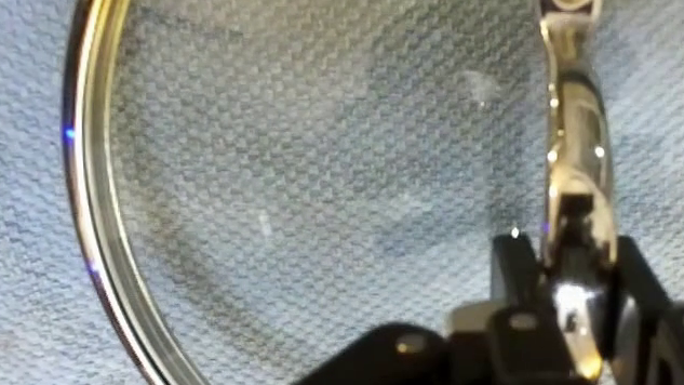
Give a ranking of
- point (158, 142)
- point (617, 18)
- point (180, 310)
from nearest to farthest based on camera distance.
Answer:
point (617, 18), point (158, 142), point (180, 310)

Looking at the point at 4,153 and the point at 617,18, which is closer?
the point at 617,18

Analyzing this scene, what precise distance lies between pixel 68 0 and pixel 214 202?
0.077m

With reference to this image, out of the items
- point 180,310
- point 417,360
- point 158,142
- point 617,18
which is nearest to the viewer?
point 417,360

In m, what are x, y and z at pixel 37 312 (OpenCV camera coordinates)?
(-0.106, 0.042, 0.291)

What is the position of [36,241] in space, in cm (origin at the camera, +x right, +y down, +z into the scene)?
(-10.4, 1.7, 28.6)

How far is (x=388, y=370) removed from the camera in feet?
0.369

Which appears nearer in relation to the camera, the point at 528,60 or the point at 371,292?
the point at 528,60

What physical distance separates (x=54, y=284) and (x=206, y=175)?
7.0 cm

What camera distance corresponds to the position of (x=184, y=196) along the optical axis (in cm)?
27.7

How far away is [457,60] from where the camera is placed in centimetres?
25.7

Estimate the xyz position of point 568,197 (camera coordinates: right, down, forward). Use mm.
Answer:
(47, 1, 159)

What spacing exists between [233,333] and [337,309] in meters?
0.039

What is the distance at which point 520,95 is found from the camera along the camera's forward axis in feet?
0.851

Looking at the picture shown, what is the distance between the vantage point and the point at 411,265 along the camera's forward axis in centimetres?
28.2

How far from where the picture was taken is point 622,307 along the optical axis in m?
0.145

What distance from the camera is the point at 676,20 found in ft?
0.817

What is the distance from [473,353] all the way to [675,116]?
0.561 ft

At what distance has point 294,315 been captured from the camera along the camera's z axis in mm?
292

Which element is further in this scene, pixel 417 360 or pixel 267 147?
pixel 267 147

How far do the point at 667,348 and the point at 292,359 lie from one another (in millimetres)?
195

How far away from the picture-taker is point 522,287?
0.140 m

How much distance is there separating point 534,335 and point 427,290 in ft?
0.543
